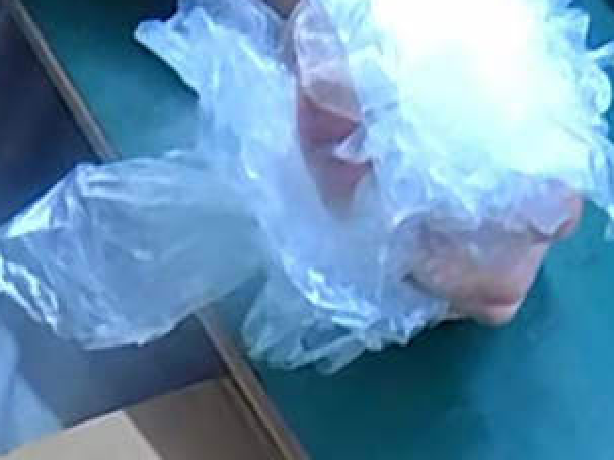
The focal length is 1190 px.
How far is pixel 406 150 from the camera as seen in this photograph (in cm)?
28.9

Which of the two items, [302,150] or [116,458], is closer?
[302,150]

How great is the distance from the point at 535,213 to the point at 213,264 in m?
0.109

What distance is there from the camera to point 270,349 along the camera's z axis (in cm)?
36.9

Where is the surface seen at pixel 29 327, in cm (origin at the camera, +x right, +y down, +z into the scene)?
(-11.8, 4.1, 50.4)

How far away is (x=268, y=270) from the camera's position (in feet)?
1.176

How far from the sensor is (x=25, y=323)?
50.7 cm

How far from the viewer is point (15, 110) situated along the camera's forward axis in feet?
1.815

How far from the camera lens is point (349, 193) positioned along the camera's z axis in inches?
11.86

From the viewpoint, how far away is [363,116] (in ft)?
0.966

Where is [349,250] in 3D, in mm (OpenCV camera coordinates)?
(11, 5, 306)

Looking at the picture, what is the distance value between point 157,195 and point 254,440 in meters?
0.109

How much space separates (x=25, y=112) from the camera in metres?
0.552

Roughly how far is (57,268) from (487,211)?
0.131m

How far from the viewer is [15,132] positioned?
0.547 m

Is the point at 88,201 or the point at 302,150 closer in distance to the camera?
the point at 302,150

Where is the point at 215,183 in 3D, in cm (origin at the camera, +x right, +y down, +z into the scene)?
(-2.8, -1.4, 36.6)

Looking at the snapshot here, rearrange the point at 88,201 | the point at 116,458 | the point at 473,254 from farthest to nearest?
the point at 116,458
the point at 88,201
the point at 473,254

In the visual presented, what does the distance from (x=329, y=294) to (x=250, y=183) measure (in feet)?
0.122

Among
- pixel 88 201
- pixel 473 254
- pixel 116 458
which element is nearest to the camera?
pixel 473 254
